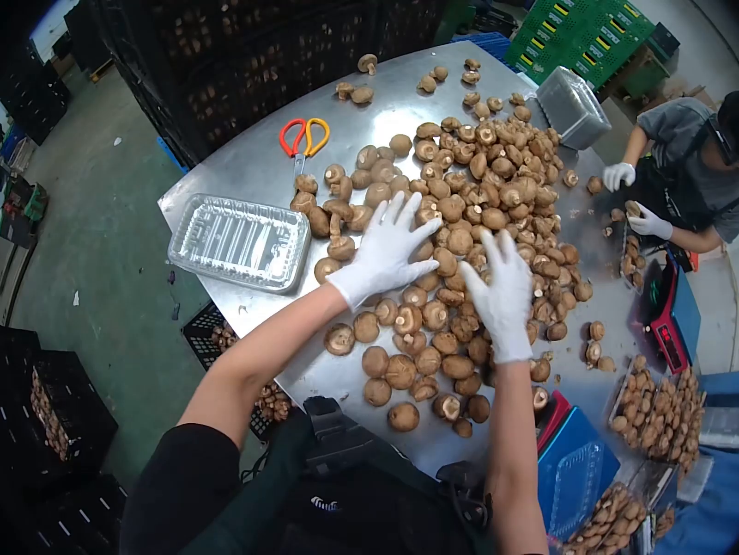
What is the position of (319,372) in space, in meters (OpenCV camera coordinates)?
(-0.084, 0.156, 0.444)

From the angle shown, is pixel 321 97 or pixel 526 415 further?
pixel 321 97

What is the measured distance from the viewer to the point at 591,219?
0.62m

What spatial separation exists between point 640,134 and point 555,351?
2.338 ft

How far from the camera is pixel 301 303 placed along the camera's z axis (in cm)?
34.9

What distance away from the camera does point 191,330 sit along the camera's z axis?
0.92 meters

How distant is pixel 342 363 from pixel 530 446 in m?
0.32

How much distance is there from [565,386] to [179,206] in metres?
0.89

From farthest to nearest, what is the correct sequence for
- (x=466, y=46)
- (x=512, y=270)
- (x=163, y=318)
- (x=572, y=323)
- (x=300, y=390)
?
(x=163, y=318) → (x=466, y=46) → (x=572, y=323) → (x=300, y=390) → (x=512, y=270)

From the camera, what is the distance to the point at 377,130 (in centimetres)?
55.5

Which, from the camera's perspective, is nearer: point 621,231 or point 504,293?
point 504,293

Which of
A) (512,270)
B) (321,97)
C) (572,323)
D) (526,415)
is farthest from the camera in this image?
(321,97)

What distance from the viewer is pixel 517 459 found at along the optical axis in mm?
269

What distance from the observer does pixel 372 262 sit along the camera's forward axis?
38.1 centimetres

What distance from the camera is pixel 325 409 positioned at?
0.885 feet

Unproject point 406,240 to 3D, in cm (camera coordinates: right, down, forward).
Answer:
(5.3, -5.4, 40.7)

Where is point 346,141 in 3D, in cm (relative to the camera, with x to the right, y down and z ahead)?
(-5.2, -28.2, 54.3)

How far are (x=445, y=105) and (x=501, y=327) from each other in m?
0.56

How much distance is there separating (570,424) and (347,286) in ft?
1.47

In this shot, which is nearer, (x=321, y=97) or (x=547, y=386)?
(x=547, y=386)

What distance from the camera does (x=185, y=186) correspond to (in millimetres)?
476

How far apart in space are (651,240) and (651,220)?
17.2 cm

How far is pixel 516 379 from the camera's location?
1.029 feet
